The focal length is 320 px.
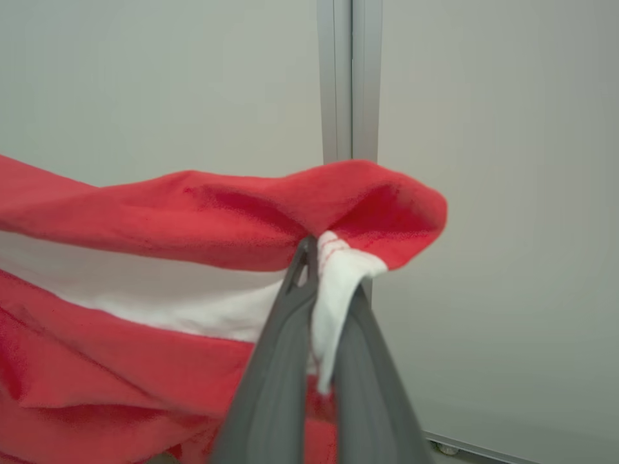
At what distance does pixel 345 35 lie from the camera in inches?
14.02

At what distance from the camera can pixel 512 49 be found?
0.307m

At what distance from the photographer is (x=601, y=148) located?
31.5 cm

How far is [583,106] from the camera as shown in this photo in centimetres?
30.6

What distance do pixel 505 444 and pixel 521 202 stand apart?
42.9 cm

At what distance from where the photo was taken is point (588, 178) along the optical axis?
1.082 ft

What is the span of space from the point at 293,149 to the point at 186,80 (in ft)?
0.575

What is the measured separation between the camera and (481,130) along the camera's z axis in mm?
346

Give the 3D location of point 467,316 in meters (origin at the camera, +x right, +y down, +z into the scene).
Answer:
(0.226, 0.121, 0.442)

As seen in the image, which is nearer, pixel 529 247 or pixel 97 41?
pixel 529 247

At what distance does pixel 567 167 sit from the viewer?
0.332 meters

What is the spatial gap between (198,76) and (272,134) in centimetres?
12.5

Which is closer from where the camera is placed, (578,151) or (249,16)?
(578,151)

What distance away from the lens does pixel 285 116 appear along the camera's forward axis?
0.413m

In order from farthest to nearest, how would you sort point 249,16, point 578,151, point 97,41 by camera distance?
point 97,41
point 249,16
point 578,151

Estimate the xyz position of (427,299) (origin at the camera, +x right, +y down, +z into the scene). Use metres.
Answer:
(0.170, 0.097, 0.452)

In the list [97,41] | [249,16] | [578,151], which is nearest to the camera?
[578,151]

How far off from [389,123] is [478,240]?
0.615 feet

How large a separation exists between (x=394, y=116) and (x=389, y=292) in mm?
247

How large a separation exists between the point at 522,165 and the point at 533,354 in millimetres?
278

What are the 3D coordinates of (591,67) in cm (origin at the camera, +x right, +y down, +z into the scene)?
(28.2, -16.5, 29.1)

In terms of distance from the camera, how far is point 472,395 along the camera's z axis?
49.3 cm
